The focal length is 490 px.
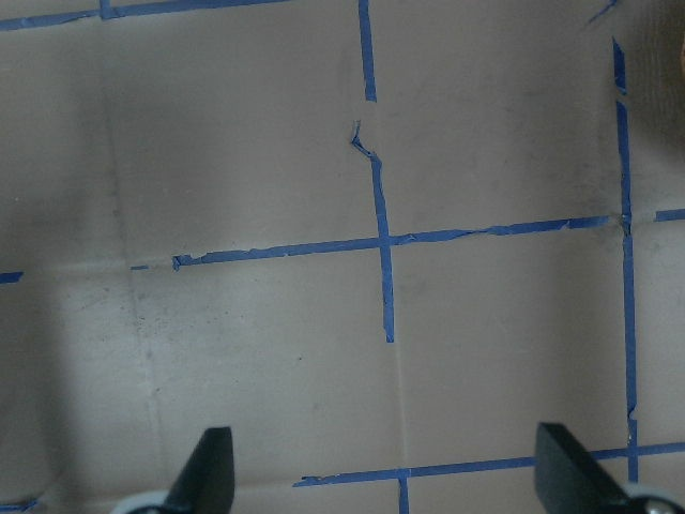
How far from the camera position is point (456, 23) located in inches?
18.14

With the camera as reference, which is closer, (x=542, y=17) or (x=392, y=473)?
(x=542, y=17)

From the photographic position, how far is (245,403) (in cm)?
49.9

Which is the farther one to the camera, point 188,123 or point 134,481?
point 134,481

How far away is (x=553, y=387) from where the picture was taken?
497 mm

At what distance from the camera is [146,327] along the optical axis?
1.611 ft

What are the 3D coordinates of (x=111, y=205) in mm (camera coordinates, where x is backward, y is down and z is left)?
(-479, -47, 230)

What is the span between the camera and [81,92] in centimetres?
46.8

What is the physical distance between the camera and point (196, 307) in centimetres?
48.9

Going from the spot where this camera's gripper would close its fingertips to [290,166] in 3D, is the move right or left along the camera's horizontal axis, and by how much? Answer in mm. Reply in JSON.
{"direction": "left", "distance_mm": 67}

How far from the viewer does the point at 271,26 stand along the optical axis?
18.16 inches

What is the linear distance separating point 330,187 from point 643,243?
0.31 m

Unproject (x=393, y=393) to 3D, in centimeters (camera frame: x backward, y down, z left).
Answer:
(-49.7, 14.1, -4.4)

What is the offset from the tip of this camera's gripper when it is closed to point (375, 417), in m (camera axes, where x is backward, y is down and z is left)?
(-0.340, 0.105, -0.016)

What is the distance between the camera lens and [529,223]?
480mm

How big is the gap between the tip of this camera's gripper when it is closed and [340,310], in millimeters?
330

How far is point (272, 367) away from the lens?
495mm

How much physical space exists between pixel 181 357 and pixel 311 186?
21.4cm

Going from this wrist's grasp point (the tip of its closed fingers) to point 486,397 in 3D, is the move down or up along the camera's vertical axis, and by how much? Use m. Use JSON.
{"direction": "down", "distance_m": 0.085}

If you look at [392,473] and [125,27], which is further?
[392,473]

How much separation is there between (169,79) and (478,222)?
12.76 inches

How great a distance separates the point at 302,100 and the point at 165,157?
0.14 metres

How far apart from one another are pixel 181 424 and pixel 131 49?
368 mm

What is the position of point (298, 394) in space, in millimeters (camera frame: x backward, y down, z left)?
(-498, 142, 51)

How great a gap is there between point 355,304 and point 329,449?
152mm
